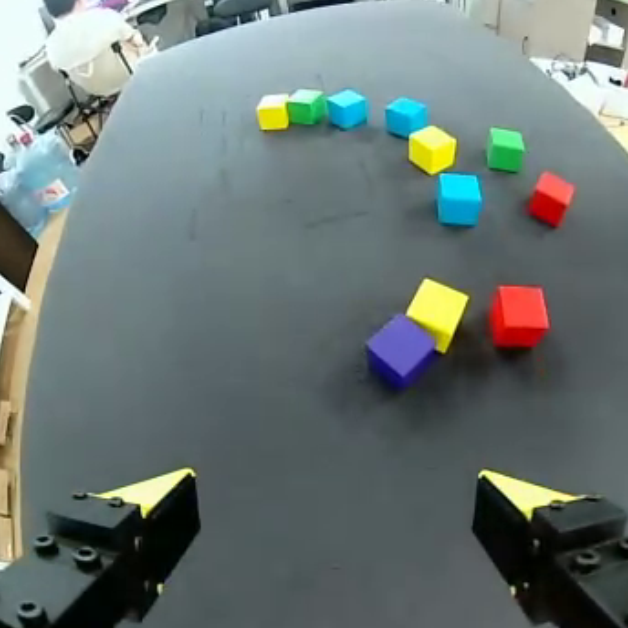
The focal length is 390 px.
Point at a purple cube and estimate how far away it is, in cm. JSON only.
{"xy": [400, 347], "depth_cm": 21.8}
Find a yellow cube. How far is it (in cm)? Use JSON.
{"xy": [437, 305], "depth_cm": 22.7}
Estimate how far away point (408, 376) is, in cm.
22.1
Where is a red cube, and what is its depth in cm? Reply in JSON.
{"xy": [519, 320], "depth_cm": 21.7}
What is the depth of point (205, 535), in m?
0.207
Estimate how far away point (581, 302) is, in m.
0.249
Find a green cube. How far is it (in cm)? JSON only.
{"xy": [506, 145], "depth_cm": 29.1}
